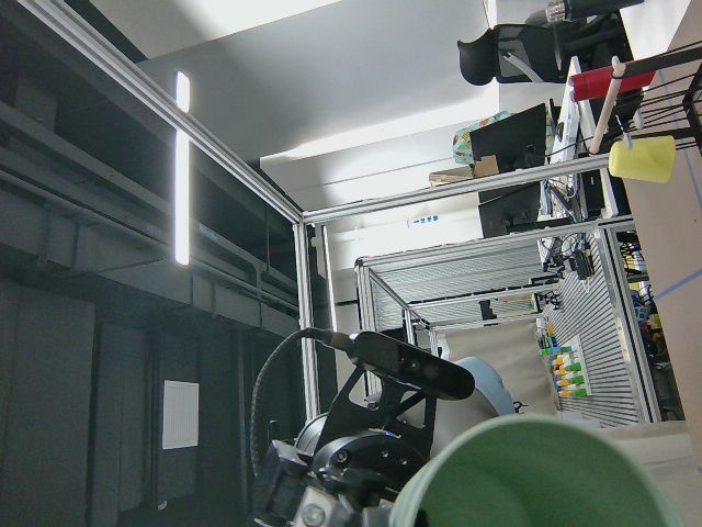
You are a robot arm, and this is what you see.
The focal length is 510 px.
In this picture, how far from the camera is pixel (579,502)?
It's roughly 18.1cm from the lens.
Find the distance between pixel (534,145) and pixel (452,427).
Looks like 201.8cm.
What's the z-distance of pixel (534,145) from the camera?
It's roughly 219.1cm from the lens.
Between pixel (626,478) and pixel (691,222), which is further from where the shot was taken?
I think pixel (691,222).
